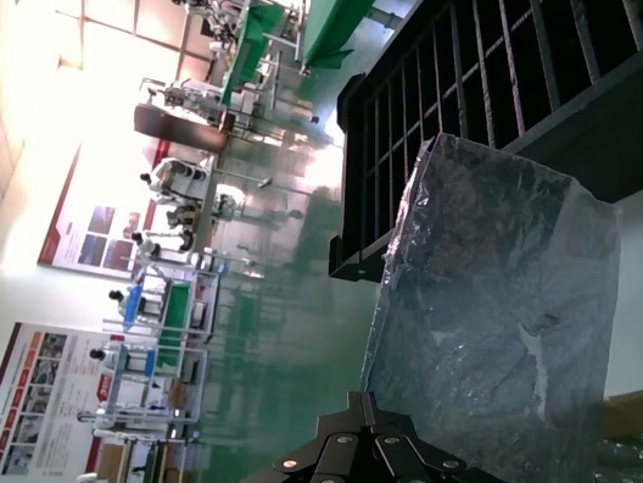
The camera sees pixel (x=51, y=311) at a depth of 731.5 cm.
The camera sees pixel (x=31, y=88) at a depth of 742.4 cm.
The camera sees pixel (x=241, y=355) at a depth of 516.9 cm.
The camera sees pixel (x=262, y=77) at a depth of 694.9 cm.
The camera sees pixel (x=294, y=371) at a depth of 353.5 cm.
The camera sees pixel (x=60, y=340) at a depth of 722.7 cm.
